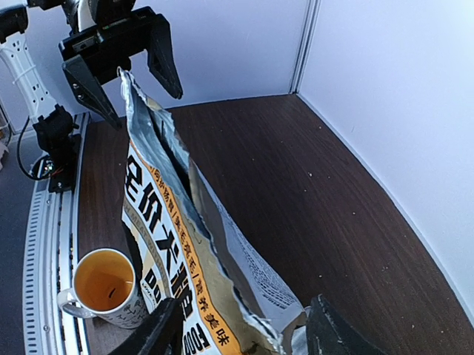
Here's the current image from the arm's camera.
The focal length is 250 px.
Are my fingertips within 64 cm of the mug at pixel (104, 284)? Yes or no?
yes

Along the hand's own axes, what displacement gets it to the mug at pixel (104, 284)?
left 21.2 cm, down 19.7 cm, forward 16.7 cm

